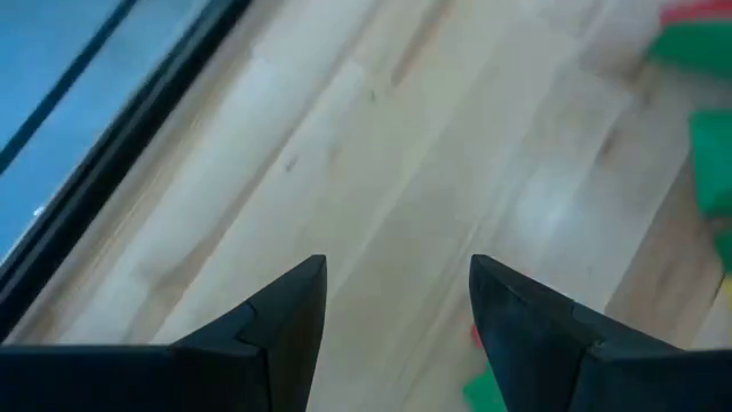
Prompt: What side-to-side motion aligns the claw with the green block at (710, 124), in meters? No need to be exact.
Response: Best guess: 0.19 m to the right.

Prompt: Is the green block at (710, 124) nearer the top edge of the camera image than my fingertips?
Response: Yes.

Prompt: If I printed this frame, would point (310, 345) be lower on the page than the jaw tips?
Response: Yes.

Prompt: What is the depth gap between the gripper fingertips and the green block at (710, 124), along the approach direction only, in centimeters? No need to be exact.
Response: It's 13 cm.

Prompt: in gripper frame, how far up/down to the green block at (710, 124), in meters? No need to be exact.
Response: Move 0.03 m up.

